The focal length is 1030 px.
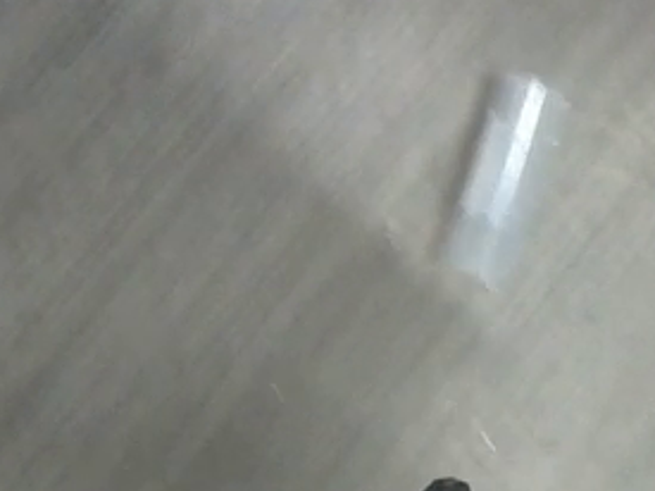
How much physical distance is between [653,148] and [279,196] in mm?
78

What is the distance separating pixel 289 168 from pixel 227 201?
0.013 metres

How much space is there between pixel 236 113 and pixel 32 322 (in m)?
0.051

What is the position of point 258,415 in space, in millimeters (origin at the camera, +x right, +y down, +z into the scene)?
(-13, 33, 205)

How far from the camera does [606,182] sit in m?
0.211

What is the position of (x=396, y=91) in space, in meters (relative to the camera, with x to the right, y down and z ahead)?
(0.014, -0.029, 0.203)

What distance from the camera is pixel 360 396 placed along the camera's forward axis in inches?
8.18

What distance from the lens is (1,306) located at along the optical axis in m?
0.197

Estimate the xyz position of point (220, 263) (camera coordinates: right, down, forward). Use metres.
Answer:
(-0.019, 0.004, 0.201)

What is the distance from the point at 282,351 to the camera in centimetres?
20.5

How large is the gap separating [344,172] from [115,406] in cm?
6.0

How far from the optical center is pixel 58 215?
197mm

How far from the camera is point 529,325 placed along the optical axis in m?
0.211

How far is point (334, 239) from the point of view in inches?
8.03

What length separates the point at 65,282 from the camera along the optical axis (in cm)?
19.8

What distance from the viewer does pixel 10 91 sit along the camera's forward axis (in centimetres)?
19.4

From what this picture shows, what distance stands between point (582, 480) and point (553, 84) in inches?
3.32

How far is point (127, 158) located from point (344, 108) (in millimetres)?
39
